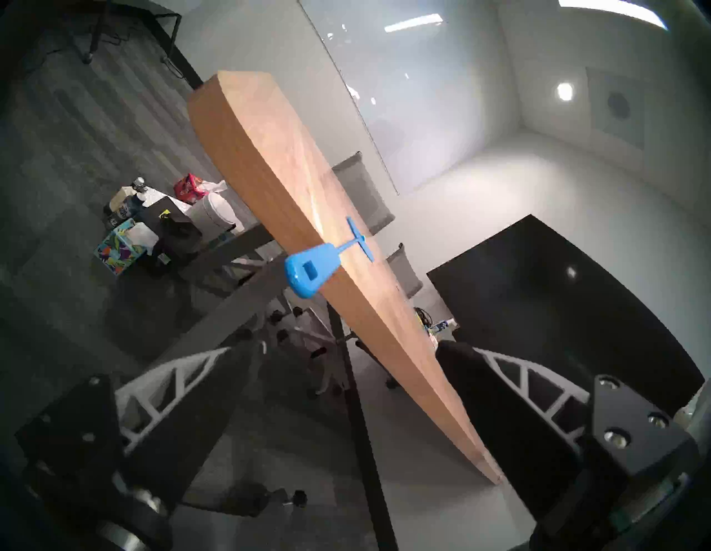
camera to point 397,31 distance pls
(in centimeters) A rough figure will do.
About 220 centimeters.

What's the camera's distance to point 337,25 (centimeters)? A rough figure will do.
About 209 centimeters.

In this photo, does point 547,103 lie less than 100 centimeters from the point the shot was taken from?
No.

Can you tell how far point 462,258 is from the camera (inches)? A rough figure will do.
About 81 inches.

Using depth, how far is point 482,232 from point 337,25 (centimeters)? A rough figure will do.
About 226 centimeters.

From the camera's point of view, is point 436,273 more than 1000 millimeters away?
Yes.

